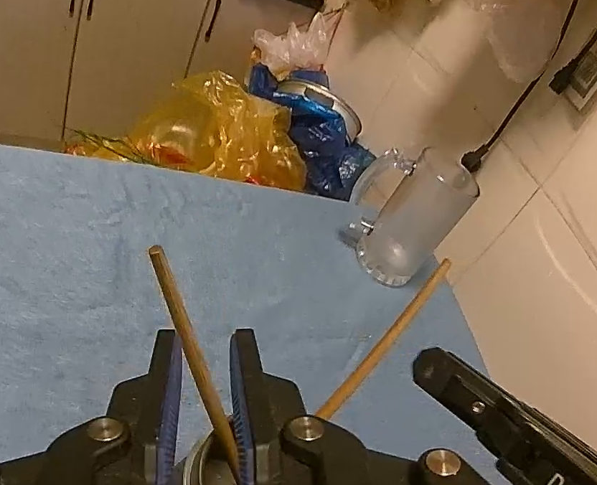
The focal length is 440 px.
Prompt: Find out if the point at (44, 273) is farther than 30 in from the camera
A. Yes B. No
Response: B

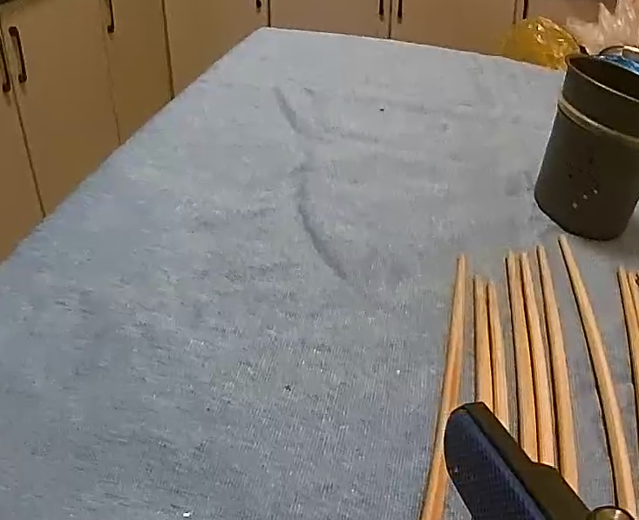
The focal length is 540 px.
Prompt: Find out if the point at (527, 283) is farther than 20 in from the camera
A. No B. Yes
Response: A

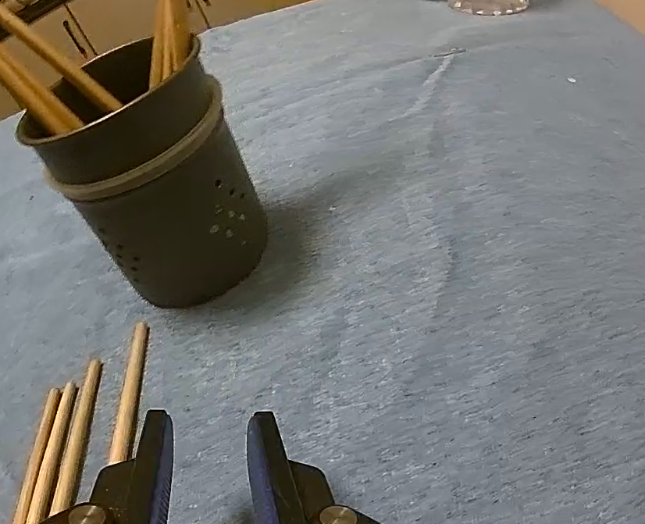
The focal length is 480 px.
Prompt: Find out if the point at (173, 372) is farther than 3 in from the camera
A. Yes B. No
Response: A

